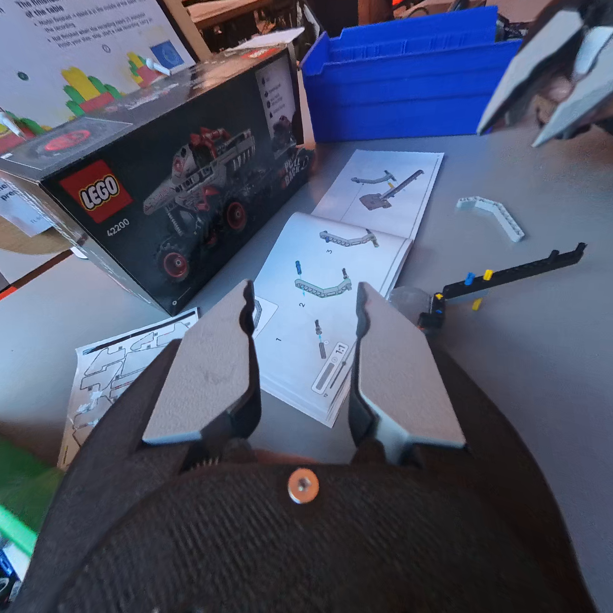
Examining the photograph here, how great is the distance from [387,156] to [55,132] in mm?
371

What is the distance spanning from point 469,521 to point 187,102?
0.900 feet

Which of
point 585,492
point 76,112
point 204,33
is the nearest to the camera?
point 585,492

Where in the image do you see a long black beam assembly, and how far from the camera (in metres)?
(509, 277), 0.198 metres

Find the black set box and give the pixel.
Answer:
(172, 199)

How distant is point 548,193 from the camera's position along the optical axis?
0.947 feet

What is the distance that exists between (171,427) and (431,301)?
180mm

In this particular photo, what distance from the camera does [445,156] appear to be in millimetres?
362

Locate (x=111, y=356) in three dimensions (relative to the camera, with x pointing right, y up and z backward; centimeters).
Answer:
(-18.3, -4.7, -24.1)

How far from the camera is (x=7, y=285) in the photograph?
1.067 ft

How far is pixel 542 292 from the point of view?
21.9cm

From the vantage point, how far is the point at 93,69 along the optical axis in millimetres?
262

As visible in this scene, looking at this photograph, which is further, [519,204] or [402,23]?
[402,23]

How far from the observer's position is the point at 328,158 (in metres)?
0.404

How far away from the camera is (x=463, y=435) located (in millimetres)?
62

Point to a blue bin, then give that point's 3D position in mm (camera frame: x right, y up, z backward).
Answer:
[398,89], at (127, 300, -356)

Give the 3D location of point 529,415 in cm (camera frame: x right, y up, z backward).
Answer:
(14.7, -7.2, -16.9)

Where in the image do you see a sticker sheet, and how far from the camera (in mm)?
(126,358), 237 mm

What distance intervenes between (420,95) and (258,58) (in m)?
0.237

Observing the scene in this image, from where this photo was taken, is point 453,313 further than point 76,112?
No

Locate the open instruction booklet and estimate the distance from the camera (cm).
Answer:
(335, 265), 24.6 cm

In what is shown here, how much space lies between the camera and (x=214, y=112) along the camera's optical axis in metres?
0.217
